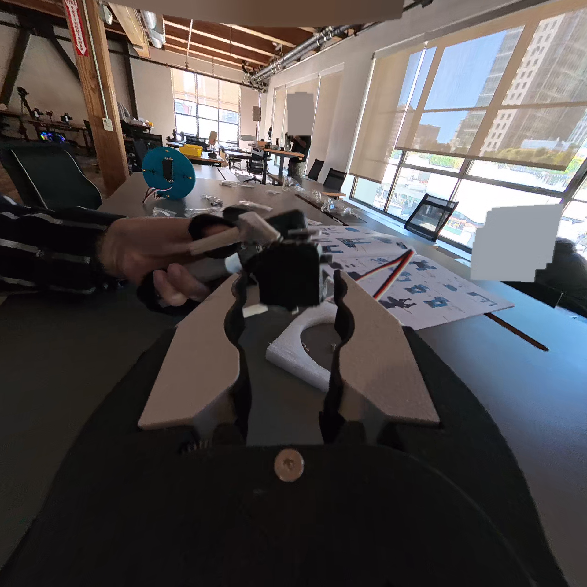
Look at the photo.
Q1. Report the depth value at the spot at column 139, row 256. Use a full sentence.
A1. The distance between the lens and the spot at column 139, row 256 is 23.2 cm.

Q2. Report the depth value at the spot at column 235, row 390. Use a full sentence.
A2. The distance between the lens and the spot at column 235, row 390 is 7.0 cm.

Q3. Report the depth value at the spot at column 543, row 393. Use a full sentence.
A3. The distance between the lens and the spot at column 543, row 393 is 24.8 cm.

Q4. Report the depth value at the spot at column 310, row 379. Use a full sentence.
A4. The distance between the lens and the spot at column 310, row 379 is 20.9 cm.

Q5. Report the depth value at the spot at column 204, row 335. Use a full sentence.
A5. The distance between the lens and the spot at column 204, row 335 is 8.8 cm.

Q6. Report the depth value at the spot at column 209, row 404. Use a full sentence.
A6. The distance between the lens and the spot at column 209, row 404 is 6.5 cm.

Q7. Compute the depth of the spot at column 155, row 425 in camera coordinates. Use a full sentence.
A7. From the viewpoint of this photo, the spot at column 155, row 425 is 6.1 cm away.

